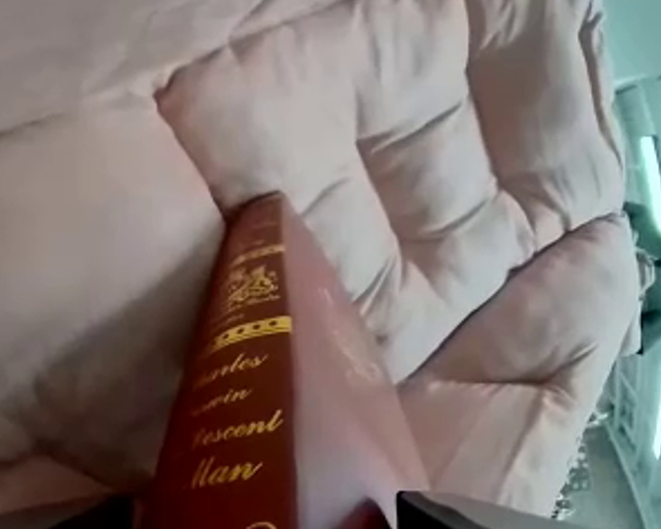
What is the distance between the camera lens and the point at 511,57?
0.297 meters

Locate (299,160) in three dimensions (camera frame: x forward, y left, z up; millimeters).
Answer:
(240, 21, 74)

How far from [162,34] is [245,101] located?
0.269 ft

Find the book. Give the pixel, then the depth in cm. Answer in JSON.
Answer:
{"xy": [234, 500], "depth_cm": 6.4}

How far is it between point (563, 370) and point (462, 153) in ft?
0.832

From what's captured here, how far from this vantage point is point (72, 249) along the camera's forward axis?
10.4cm

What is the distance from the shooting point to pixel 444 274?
33.9 centimetres

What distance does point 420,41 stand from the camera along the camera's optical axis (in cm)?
25.8

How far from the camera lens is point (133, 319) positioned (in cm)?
12.4

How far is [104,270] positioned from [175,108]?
0.124m

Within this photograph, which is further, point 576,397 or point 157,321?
point 576,397

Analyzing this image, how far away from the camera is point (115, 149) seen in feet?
0.447

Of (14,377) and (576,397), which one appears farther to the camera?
(576,397)

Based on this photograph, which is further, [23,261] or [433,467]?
[433,467]

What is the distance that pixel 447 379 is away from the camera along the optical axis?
13.79 inches

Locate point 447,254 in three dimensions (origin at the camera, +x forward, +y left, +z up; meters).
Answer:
(0.338, -0.115, 0.012)

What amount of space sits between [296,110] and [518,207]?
27.1cm

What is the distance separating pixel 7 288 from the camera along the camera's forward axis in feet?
0.254
